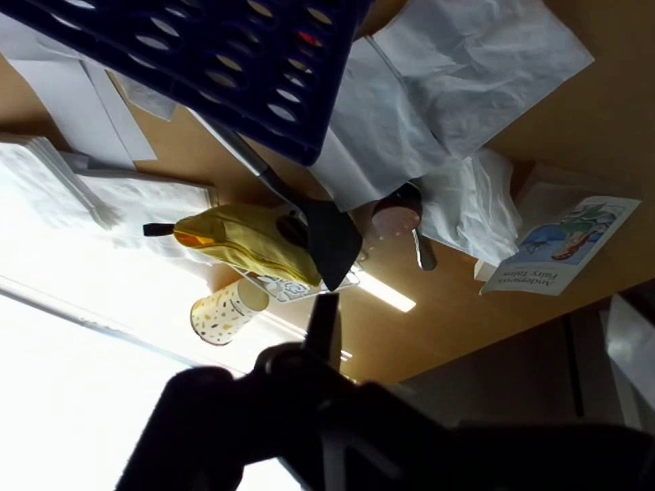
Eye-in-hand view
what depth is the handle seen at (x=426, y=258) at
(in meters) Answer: It's about 0.695 m away.
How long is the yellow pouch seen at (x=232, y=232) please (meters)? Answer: Best guess, 0.160 m.
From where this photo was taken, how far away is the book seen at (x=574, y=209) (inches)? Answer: Somewhere near 21.9 in.
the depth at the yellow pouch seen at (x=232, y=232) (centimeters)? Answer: About 61.9 cm from the camera.
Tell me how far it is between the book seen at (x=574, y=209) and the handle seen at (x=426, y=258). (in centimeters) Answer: Around 21.4 cm.
